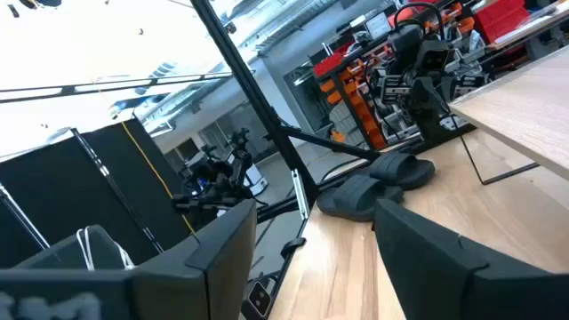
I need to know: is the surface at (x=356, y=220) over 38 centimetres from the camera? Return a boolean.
true
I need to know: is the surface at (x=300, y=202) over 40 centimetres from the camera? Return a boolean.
true
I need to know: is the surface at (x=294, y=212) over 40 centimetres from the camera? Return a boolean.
true
